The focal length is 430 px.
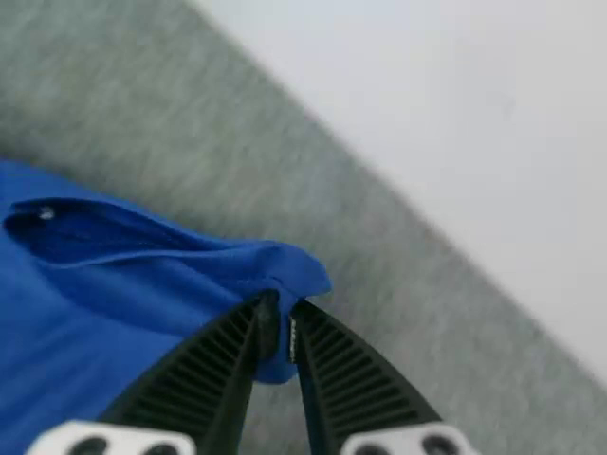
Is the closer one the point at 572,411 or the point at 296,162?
the point at 296,162

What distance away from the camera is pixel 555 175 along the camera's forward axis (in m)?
0.319

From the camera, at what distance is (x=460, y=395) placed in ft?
1.218

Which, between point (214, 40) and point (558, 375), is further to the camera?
point (558, 375)

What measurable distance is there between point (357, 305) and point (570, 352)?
0.276 m

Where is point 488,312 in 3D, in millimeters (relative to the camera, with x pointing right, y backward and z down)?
(179, -410, 84)

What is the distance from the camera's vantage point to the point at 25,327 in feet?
0.708

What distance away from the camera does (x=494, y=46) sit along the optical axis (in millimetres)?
276

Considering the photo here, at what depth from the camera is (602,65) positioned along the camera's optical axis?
0.251 m

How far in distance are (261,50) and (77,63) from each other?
0.140 m

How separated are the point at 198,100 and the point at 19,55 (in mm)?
113

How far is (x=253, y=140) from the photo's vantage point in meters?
0.332

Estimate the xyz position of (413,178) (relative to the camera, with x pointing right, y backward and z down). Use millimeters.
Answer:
(101, -387, -41)

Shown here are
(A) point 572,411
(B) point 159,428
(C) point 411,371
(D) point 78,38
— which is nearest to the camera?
(B) point 159,428

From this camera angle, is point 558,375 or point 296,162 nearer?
point 296,162

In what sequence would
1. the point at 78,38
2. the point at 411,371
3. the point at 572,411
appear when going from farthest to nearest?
the point at 572,411 > the point at 411,371 > the point at 78,38

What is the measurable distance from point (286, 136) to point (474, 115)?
0.142m

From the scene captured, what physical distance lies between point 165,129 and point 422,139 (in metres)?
0.202

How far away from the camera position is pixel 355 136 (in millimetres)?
376

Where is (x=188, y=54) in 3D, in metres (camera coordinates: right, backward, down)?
(-0.084, -0.323, -0.127)

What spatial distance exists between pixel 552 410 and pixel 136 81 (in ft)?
1.560

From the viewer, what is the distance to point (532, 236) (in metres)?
0.372

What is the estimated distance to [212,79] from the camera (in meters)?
0.327
